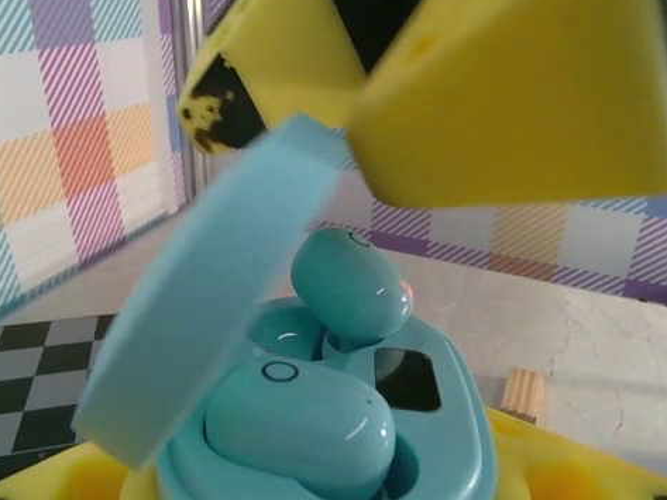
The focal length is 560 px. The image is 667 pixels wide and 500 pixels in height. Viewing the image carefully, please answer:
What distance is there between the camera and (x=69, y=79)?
0.642 m

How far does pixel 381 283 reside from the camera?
8.5 cm

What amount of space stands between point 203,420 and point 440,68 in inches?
1.86

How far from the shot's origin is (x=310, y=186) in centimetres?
5.8

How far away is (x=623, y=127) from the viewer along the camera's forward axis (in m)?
0.061

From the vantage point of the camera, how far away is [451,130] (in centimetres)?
6.5

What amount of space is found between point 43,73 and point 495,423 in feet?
2.197

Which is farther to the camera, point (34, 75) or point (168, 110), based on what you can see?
point (168, 110)

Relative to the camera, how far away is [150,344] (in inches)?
2.10

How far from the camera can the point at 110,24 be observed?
683 mm

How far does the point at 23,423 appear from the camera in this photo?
0.388 meters

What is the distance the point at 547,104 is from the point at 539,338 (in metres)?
0.555

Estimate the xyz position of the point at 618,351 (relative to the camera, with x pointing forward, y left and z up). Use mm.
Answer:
(557, -284, -101)

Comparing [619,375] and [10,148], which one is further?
[10,148]

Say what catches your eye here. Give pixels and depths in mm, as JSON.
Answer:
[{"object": "open pale blue charging case", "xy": [444, 457], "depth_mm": 60}, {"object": "case lid", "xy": [198, 306], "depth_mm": 53}]

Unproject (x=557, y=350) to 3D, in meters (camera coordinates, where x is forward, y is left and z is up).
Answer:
(0.559, -0.224, -0.100)

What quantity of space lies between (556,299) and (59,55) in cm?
63.8

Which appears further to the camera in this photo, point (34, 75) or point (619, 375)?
point (34, 75)
